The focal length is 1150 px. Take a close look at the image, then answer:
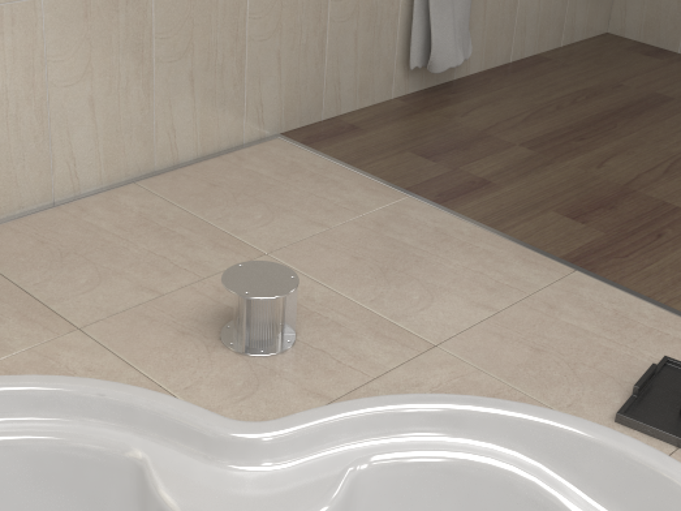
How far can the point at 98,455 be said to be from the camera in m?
2.05

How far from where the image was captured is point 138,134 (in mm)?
2871

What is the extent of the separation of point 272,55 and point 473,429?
4.54 feet

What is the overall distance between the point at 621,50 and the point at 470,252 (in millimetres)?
1800

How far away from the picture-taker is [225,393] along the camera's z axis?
2.11 meters

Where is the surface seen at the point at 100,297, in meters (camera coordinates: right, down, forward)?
(-0.50, 0.09, 2.39)

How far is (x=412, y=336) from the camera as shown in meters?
2.33

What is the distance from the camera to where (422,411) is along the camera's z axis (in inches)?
82.1

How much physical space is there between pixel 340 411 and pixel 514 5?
218cm

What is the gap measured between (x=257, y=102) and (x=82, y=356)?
115 centimetres

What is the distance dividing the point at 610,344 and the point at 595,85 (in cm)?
164

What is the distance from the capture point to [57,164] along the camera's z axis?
8.94 feet

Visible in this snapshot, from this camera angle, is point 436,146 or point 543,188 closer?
point 543,188

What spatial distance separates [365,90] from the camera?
3443mm

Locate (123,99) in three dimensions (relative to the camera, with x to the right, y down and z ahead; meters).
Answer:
(-0.53, -0.38, 2.79)

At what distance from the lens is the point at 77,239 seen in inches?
103

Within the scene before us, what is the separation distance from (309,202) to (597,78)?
56.6 inches

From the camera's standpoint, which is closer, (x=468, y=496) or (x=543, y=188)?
(x=468, y=496)

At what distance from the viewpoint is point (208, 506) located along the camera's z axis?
191 centimetres

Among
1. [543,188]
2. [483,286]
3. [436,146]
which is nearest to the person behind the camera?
[483,286]

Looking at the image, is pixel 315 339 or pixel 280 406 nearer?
pixel 280 406

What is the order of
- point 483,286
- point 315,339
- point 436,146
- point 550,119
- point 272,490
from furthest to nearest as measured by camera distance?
point 550,119 → point 436,146 → point 483,286 → point 315,339 → point 272,490

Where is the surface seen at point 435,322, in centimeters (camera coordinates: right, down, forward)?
(20, 14, 238)
